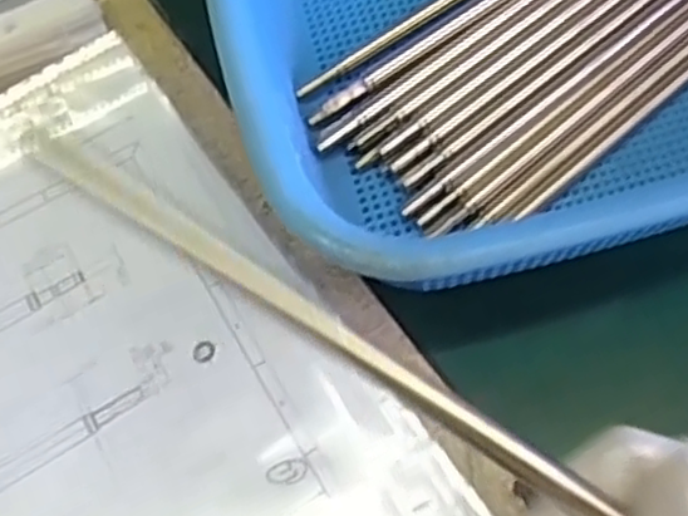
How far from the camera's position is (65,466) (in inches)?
11.52

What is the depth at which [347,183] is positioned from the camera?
1.119ft

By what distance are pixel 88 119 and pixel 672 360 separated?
0.23m

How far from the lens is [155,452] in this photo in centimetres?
29.0

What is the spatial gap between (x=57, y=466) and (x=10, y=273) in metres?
0.07

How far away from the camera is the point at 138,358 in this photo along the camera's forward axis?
30.1cm

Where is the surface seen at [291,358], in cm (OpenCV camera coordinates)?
(-1.4, 3.1, 29.1)

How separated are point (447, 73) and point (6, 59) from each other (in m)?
0.17

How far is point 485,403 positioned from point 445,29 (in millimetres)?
146

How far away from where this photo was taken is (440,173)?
323mm

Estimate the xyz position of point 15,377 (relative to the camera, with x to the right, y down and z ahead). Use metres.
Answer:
(-0.101, 0.036, 0.305)

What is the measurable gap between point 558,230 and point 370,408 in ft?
0.27

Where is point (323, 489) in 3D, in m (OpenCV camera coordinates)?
(-0.004, 0.068, 0.276)

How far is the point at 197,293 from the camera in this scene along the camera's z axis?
0.30 metres

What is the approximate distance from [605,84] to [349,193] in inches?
4.41

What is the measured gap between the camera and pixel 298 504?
0.906 feet

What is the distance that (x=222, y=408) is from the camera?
0.954ft

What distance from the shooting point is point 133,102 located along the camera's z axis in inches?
13.12
